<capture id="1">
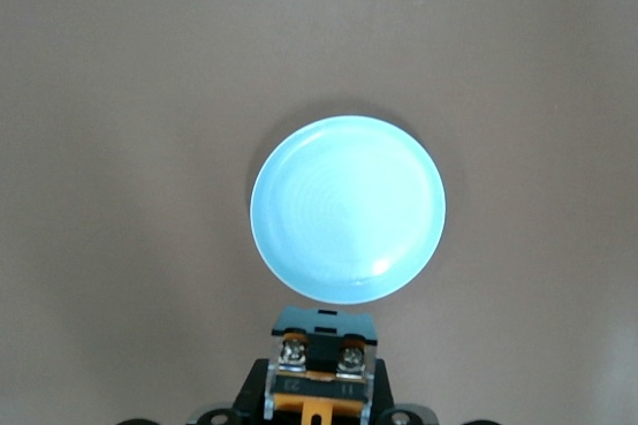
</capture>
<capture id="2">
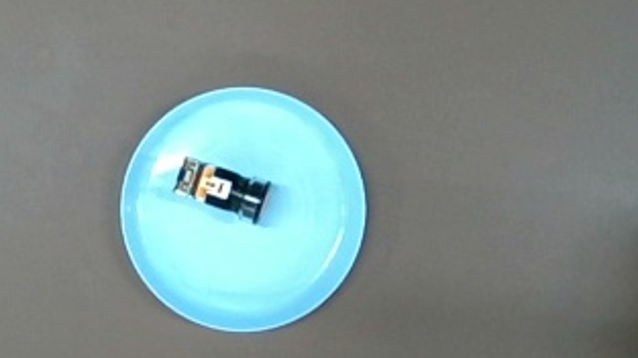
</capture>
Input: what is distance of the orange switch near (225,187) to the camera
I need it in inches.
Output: 22.9
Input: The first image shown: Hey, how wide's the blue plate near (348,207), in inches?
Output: 7.3
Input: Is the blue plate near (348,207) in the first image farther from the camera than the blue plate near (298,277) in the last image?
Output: no
